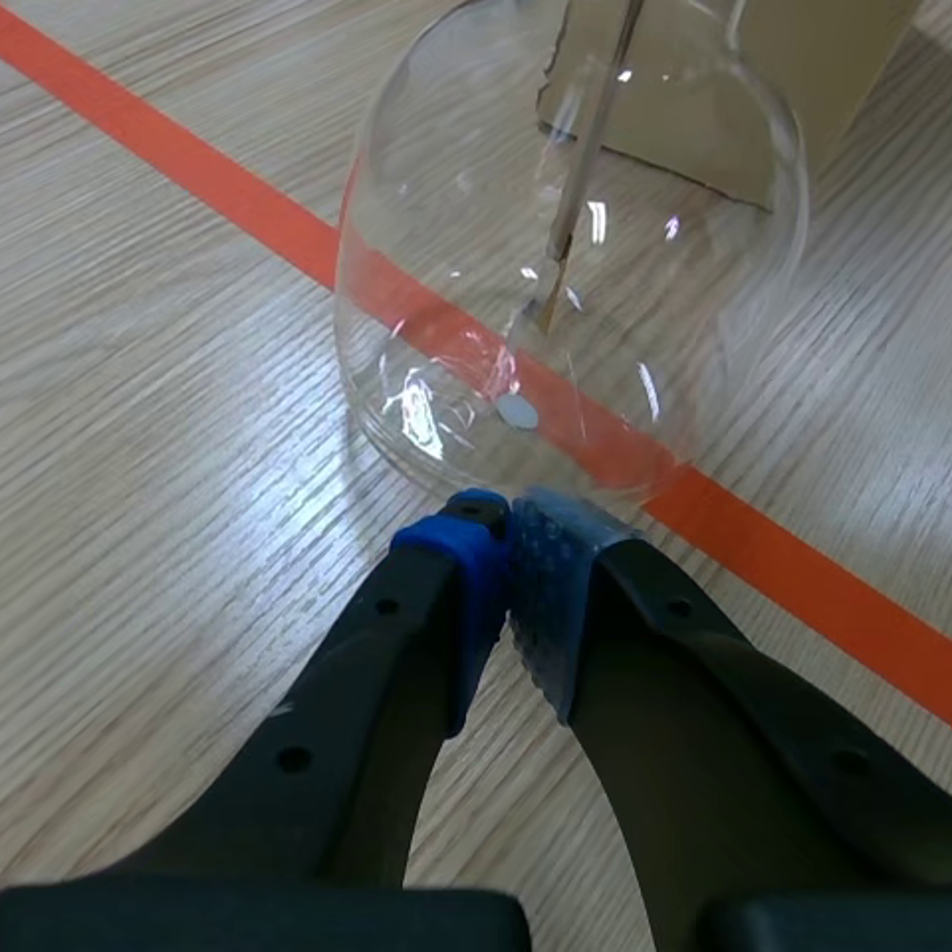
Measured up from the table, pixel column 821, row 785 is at 4 inches.
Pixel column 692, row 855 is 3 inches above the table.
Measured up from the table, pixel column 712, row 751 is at 3 inches.
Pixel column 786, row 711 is 4 inches above the table.
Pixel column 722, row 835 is 3 inches above the table.
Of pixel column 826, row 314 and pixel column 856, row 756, pixel column 856, row 756 is higher.
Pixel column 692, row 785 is 3 inches above the table.
